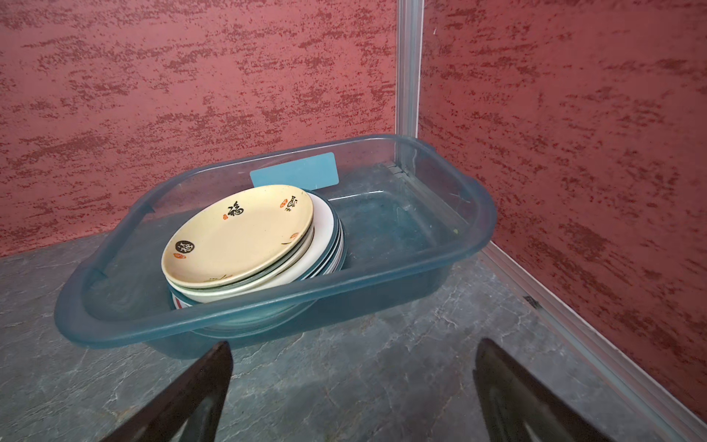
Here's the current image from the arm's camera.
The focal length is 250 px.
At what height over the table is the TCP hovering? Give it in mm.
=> 118 mm
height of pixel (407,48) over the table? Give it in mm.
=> 186 mm
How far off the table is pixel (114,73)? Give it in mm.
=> 201 mm
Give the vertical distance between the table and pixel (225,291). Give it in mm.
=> 58 mm
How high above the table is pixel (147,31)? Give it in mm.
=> 240 mm
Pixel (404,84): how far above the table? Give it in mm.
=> 134 mm
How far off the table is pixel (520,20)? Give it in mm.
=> 208 mm
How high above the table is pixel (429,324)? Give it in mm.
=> 0 mm
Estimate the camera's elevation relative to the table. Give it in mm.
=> 212 mm
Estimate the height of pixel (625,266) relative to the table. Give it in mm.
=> 32 mm
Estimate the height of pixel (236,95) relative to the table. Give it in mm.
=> 154 mm
